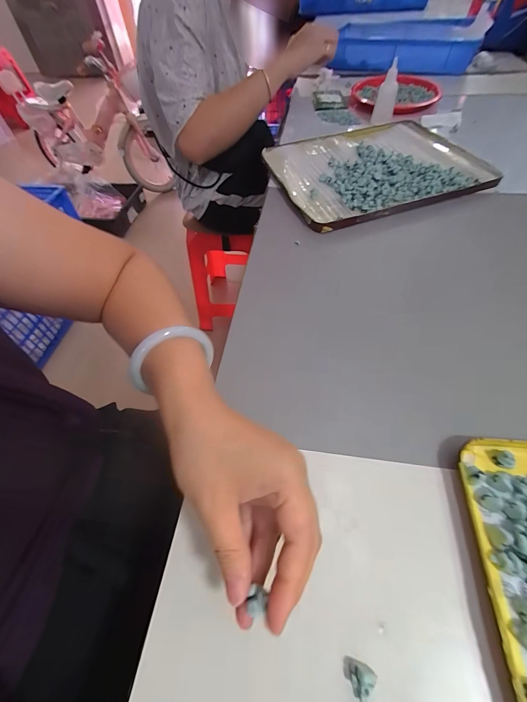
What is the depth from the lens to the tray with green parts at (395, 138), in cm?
46.3
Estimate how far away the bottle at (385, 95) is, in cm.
53.0
